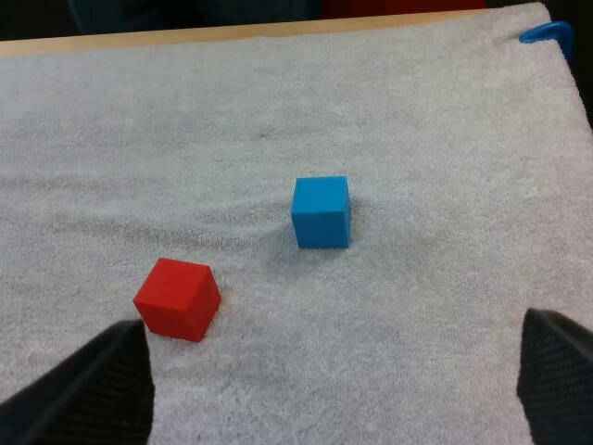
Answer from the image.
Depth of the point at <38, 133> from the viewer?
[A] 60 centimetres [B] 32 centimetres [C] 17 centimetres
A
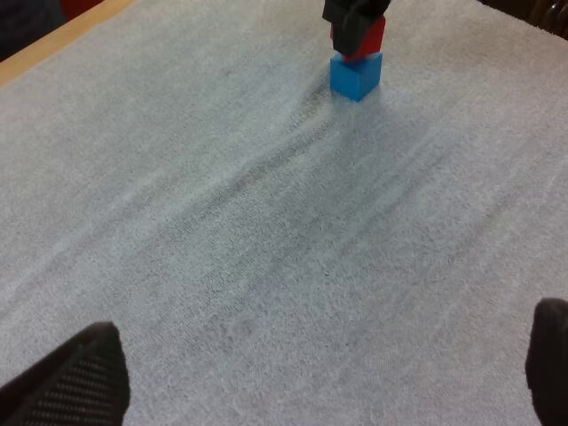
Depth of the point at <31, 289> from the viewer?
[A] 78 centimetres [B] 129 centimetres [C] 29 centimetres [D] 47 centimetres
D
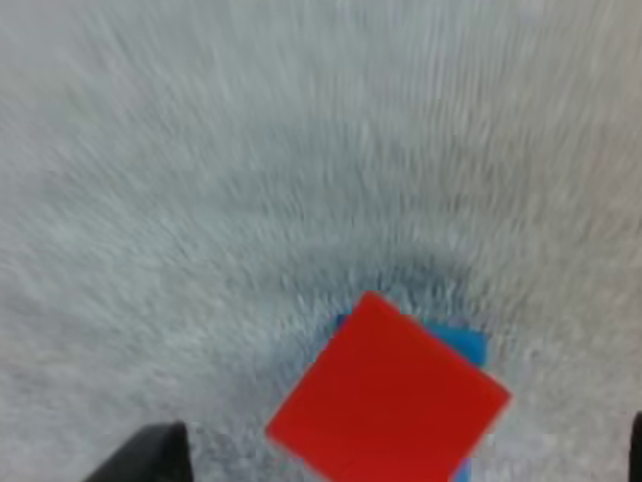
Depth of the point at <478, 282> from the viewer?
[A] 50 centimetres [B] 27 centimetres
B
